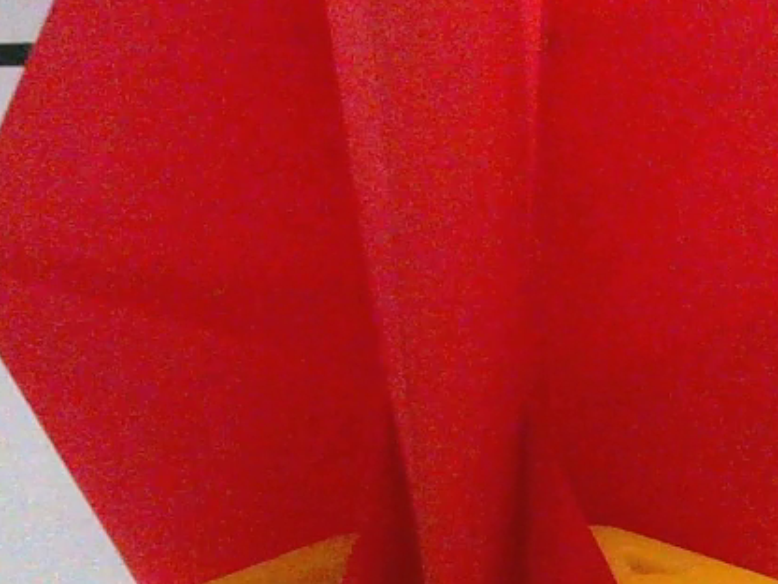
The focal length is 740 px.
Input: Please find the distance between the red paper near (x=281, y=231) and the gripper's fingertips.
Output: 5.2 cm
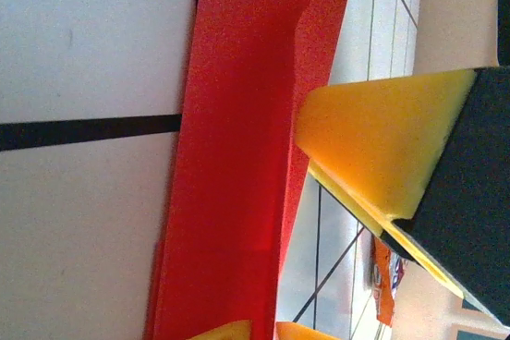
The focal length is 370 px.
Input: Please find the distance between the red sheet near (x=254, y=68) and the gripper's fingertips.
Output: 7.3 cm
